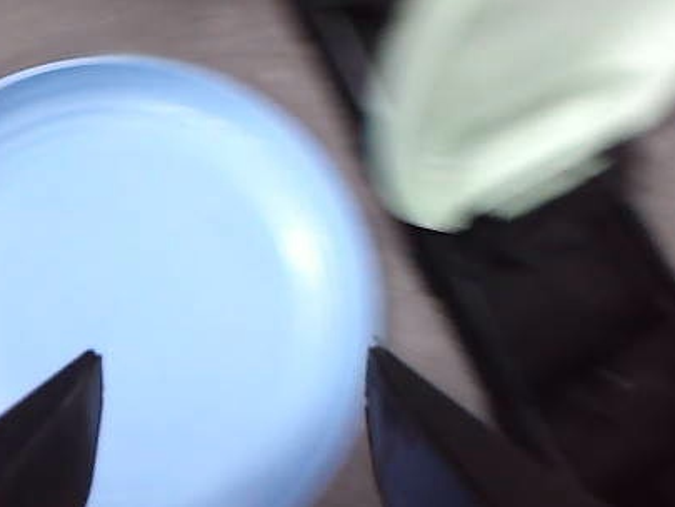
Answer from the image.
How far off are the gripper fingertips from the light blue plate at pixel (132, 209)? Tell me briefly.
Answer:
Something like 192 mm.
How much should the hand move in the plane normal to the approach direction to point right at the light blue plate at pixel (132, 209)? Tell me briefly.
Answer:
Shift 42 mm left and 45 mm down.
